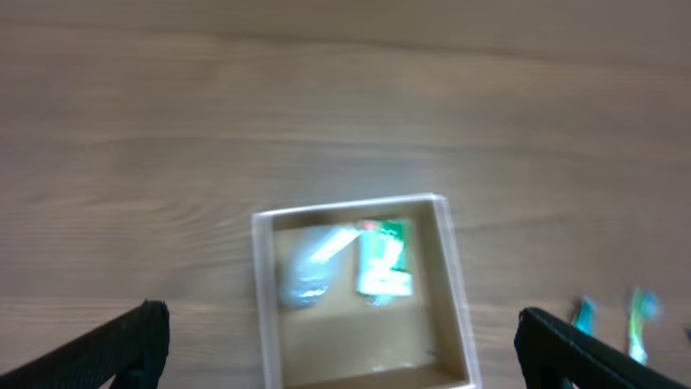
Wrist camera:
(1) Should the TCP slide left or right to align with the green packet seen at [384, 277]?
1) right
2) left
Solution: 1)
(2) Lateral offset, tool tip to the container seen at [339, 345]?
Solution: 0.9 cm left
